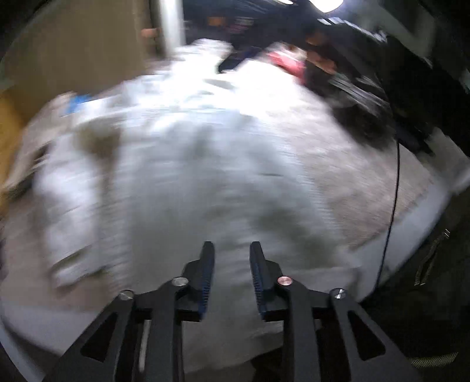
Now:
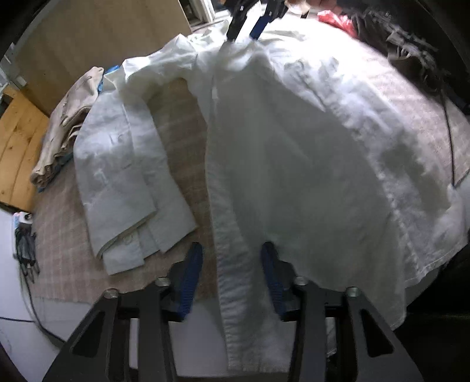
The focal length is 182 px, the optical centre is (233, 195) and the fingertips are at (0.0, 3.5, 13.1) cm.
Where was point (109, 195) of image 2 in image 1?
[60, 228]
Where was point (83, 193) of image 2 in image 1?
[42, 220]
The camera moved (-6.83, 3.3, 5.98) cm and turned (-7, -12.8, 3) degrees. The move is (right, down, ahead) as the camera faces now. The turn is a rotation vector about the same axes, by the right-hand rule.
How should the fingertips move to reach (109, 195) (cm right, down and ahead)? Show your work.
In image 1: (60, 228)
Lens distortion: too large to triangulate
Estimated depth ≈ 14.8 cm
Right of the camera ≈ -12.2 cm
Down from the camera ≈ 0.0 cm
From the fingertips = (right, down, depth) - fingertips = (-12.2, 0.0, 14.8) - (0.0, 3.5, 13.1) = (-12.2, -3.5, 1.7) cm
Would closing now pinch that exact spot? no
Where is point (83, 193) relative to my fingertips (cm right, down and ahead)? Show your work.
In image 1: (42, 220)
Lens distortion: too large to triangulate
Estimated depth ≈ 15.7 cm
Right of the camera ≈ -17.5 cm
Down from the camera ≈ -0.2 cm
From the fingertips = (right, down, depth) - fingertips = (-17.5, -0.2, 15.7) - (0.0, 3.5, 13.1) = (-17.5, -3.7, 2.6) cm
Would closing now pinch that exact spot? no
